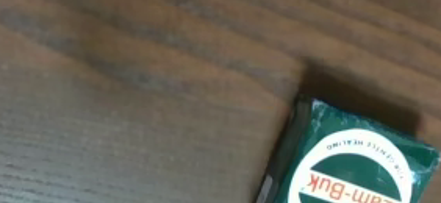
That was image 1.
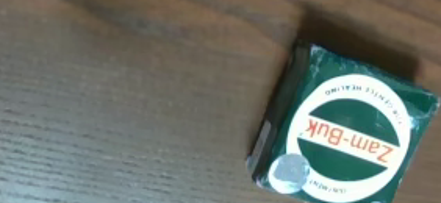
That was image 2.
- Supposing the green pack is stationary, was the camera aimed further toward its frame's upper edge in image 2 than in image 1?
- No.
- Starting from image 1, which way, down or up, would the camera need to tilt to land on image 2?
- Down.
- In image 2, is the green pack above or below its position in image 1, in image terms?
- Above.
